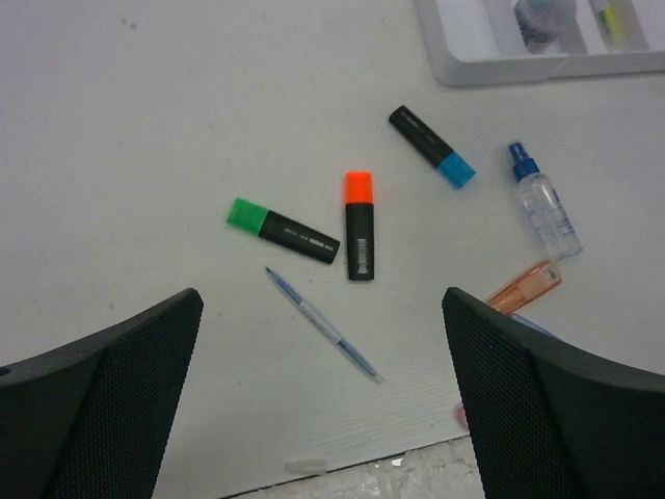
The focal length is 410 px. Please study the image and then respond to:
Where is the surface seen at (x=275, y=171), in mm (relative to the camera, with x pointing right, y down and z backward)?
(-62, -80, -396)

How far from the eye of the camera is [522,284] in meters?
0.392

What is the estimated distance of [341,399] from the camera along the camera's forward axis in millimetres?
355

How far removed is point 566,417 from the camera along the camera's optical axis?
0.075m

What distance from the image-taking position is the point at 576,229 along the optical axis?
42.7 cm

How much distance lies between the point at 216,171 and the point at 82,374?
32.9 centimetres

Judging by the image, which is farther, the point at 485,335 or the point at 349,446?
the point at 349,446

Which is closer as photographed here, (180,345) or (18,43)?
(180,345)

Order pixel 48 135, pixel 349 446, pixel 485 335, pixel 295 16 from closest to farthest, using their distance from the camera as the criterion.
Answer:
pixel 485 335, pixel 349 446, pixel 48 135, pixel 295 16

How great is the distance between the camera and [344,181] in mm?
403

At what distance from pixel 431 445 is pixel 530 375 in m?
0.304

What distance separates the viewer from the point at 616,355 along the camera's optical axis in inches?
15.69

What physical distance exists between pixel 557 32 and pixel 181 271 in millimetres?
458

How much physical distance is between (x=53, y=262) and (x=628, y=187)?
58.6cm

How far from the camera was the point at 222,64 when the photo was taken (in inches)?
16.36

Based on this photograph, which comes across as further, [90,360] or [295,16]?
[295,16]

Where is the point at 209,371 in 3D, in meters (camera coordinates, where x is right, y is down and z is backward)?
(-0.111, 0.102, -0.346)

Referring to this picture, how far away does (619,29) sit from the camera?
1.593 feet

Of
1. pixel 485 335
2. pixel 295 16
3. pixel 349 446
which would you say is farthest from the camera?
pixel 295 16

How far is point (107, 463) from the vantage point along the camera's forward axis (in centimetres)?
9.0

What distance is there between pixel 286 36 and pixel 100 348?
0.427m

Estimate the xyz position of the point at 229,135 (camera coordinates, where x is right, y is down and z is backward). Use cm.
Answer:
(-10.8, -11.5, -39.8)

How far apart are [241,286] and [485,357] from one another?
28.7 centimetres
